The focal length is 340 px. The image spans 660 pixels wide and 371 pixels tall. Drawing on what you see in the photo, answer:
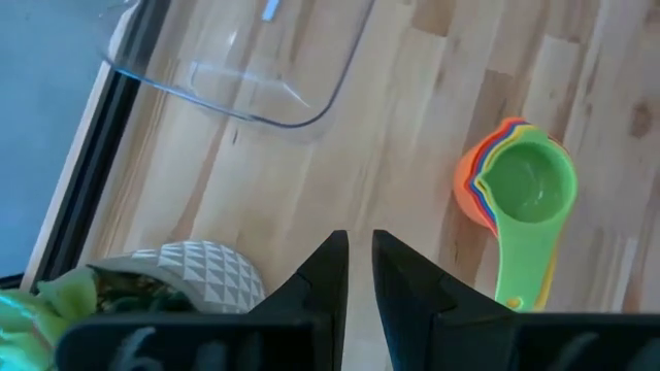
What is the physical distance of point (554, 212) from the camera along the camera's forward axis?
24.9 centimetres

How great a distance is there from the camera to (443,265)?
308 millimetres

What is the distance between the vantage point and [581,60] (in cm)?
31.9

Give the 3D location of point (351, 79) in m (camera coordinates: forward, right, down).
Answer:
(0.323, 0.018, -0.105)

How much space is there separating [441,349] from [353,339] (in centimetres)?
27.3

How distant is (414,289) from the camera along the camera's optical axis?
68 millimetres

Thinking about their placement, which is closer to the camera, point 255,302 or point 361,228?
point 255,302

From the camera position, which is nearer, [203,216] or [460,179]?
[460,179]

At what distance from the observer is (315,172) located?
31.7 centimetres

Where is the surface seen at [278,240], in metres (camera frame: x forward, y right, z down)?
(0.313, -0.050, 0.049)

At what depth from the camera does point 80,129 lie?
32.4 cm

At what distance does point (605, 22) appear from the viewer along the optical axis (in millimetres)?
321

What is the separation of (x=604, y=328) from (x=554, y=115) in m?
0.345

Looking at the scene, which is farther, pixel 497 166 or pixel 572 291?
pixel 572 291

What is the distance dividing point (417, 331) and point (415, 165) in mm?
262

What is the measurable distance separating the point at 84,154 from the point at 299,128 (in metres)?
0.203

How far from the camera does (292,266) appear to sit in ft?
1.021

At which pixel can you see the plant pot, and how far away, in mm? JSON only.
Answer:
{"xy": [180, 270], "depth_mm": 200}
